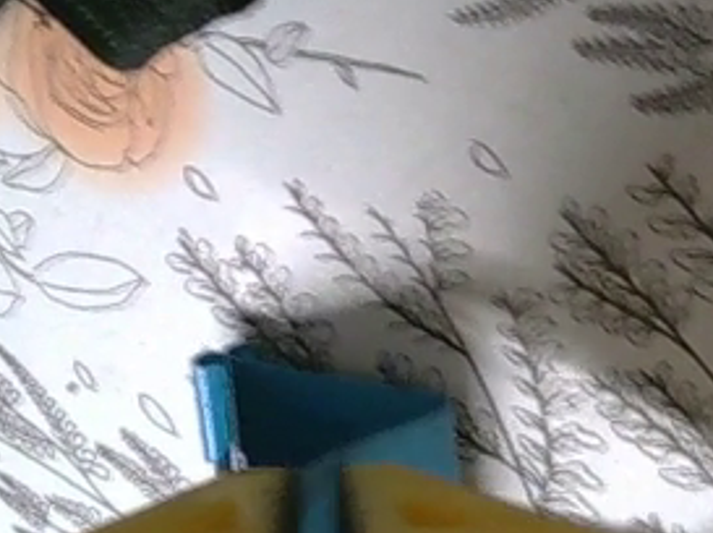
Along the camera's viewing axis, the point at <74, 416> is 15.2 cm out.
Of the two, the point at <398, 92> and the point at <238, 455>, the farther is the point at <238, 455>.
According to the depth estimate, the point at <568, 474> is 11.3 cm from the camera.
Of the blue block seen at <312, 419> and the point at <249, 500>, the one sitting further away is the blue block seen at <312, 419>.
